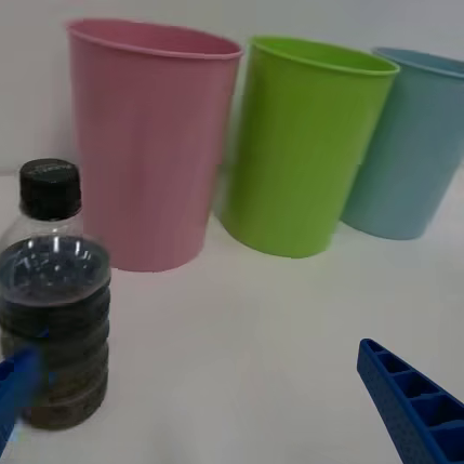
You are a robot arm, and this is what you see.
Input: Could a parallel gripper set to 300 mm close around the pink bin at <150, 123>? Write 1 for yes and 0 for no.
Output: 1
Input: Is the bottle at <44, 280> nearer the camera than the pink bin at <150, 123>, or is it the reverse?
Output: the bottle
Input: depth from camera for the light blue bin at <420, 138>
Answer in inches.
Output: ~19.7 in
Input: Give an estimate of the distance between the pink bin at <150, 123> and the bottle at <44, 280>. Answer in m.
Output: ~0.182 m
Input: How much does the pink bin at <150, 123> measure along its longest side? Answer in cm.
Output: ~26.7 cm
